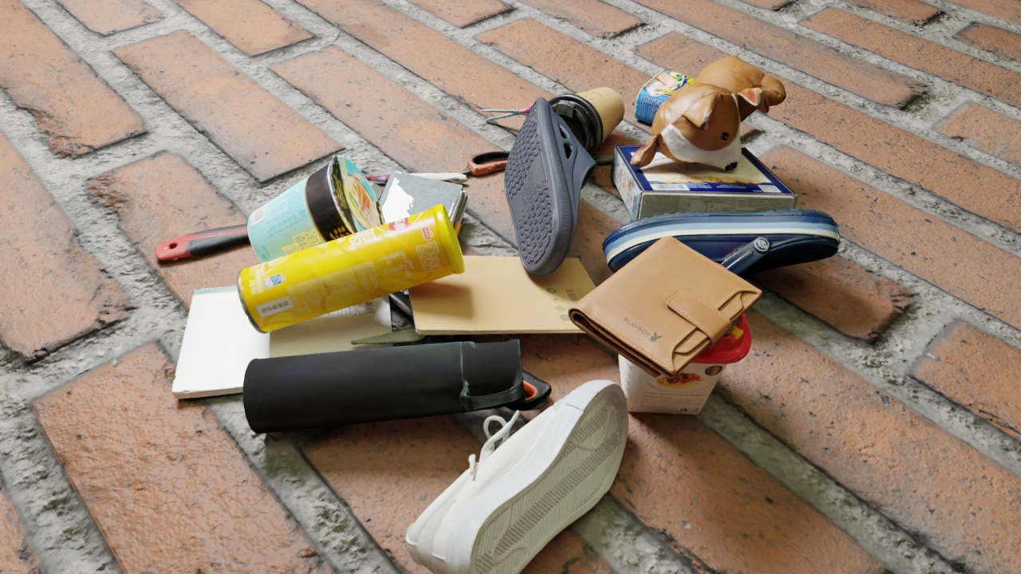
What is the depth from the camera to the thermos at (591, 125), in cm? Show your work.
Edges: (550, 99), (596, 155)
Real size parallel to the image plane: about 9.7 cm
Apparent size = sqrt((596 - 550)^2 + (155 - 99)^2) = 72 px
Focal length: about 730 px
Distance from the camera = focal length * real size / apparent size = 730 * 9.7 / 72 = 98.3 cm
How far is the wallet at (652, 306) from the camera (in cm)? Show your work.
Edges: (568, 314), (760, 291)
Real size parallel to the image plane: about 16.1 cm
Apparent size = sqrt((760 - 568)^2 + (314 - 291)^2) = 193 px
Distance from the camera = focal length * real size / apparent size = 730 * 16.1 / 193 = 60.9 cm
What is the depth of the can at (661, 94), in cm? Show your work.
Edges: (680, 73), (636, 119)
Real size parallel to the image plane: about 9.4 cm
Apparent size = sqrt((680 - 636)^2 + (119 - 73)^2) = 64 px
Distance from the camera = focal length * real size / apparent size = 730 * 9.4 / 64 = 107.2 cm
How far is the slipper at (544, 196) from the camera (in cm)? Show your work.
Edges: (576, 96), (524, 269)
Real size parallel to the image plane: about 21.3 cm
Apparent size = sqrt((576 - 524)^2 + (269 - 96)^2) = 181 px
Distance from the camera = focal length * real size / apparent size = 730 * 21.3 / 181 = 85.9 cm
